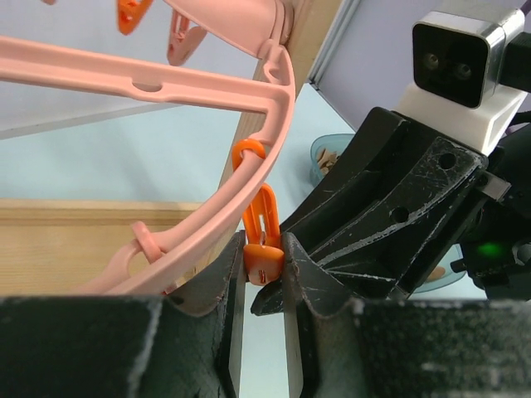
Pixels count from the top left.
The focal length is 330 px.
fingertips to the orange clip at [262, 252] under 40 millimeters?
Yes

